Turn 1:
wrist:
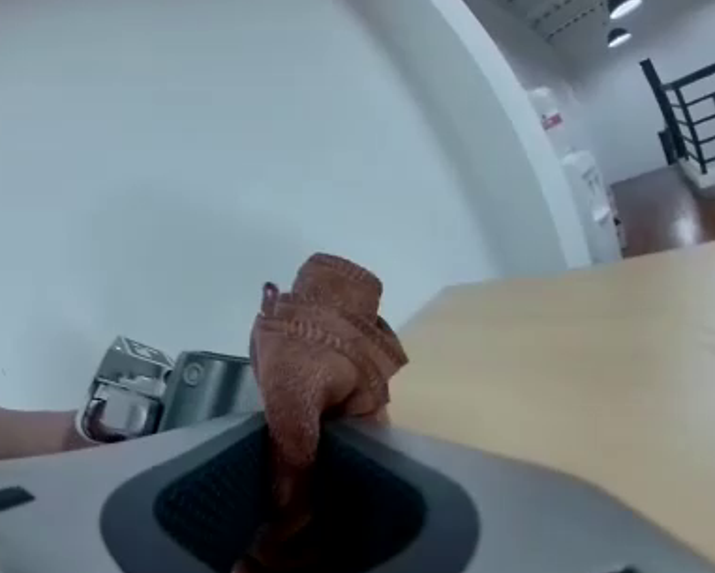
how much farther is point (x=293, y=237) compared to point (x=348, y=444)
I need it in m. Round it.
approx. 0.57 m

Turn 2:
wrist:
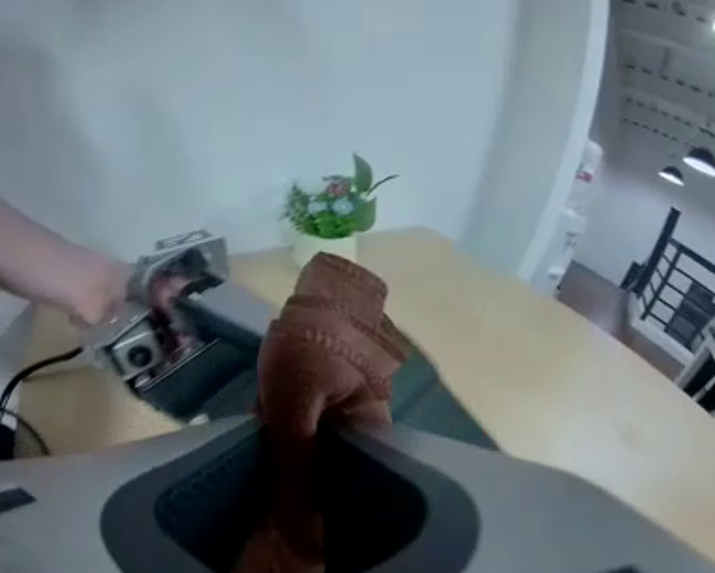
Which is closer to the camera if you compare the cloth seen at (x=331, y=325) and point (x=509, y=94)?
the cloth seen at (x=331, y=325)

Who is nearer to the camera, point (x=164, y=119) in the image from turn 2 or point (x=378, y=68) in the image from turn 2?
point (x=164, y=119) in the image from turn 2

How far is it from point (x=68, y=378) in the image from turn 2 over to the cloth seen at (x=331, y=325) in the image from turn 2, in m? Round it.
approx. 0.35 m

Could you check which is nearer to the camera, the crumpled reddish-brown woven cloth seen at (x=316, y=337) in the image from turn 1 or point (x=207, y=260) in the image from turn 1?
the crumpled reddish-brown woven cloth seen at (x=316, y=337) in the image from turn 1

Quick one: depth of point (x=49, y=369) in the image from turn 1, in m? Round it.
approx. 0.32 m

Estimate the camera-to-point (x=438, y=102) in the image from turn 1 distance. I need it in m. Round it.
approx. 1.10 m

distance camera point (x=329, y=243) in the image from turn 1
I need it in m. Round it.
approx. 0.71 m

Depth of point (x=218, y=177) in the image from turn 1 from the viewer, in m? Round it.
approx. 0.56 m

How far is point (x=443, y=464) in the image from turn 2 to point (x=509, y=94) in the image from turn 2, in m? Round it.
approx. 1.36 m

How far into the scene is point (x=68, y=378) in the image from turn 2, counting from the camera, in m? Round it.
approx. 0.22 m

